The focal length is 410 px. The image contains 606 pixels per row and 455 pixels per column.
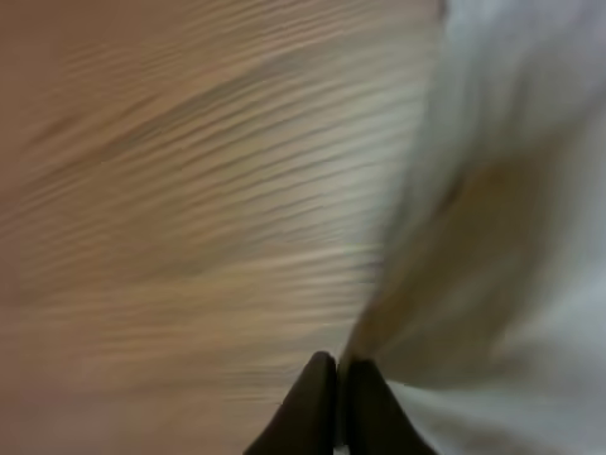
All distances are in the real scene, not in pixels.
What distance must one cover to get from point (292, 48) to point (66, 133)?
0.167m

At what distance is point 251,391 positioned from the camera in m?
0.293

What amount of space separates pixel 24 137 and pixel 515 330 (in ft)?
1.149

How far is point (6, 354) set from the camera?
34.4 centimetres

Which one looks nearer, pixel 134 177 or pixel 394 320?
pixel 394 320

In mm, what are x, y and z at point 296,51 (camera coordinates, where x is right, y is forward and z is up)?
(-4, 242, 104)

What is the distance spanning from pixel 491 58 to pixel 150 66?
206mm

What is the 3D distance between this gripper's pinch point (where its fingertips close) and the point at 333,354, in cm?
18.4

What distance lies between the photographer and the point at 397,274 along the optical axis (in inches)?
9.87

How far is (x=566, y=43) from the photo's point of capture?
0.202 meters

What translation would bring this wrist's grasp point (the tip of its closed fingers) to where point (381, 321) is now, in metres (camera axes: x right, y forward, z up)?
(0.042, 0.164, -0.026)

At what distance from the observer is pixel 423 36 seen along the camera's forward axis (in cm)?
22.2

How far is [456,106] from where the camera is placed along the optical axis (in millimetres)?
223

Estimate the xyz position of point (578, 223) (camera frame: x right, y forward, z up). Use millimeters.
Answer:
(156, 216, 2)

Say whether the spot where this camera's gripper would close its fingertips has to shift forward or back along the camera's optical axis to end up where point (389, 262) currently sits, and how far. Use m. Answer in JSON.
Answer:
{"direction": "forward", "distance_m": 0.156}

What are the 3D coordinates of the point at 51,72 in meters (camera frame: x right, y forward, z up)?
(-0.167, 0.287, 0.103)

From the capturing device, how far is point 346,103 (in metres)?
0.240

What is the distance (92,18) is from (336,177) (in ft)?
0.613

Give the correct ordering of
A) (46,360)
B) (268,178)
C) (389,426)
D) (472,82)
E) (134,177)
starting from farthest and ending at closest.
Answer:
(46,360) > (134,177) > (268,178) > (472,82) > (389,426)

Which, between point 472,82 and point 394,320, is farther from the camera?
point 394,320

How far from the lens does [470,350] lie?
0.801 ft

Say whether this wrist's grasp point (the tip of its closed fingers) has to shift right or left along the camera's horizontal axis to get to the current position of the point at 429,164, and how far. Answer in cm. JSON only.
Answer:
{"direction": "right", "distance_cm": 6.6}

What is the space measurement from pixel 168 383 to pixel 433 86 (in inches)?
10.75

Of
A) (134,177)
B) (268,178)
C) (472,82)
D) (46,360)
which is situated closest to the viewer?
(472,82)

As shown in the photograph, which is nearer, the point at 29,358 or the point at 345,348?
the point at 345,348

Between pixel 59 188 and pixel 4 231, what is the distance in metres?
0.062

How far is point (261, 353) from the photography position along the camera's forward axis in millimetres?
285
